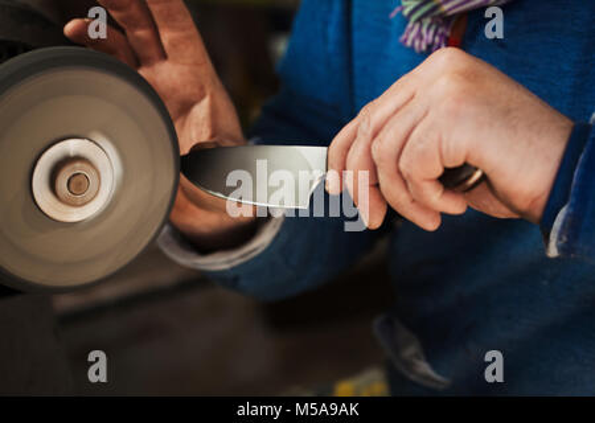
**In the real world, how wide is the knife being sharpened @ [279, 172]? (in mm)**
Approximately 40 mm.

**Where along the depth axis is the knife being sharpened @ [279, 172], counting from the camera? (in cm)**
Somewhere near 55.7 cm.

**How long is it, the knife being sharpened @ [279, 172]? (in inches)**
Looks like 7.9 in.

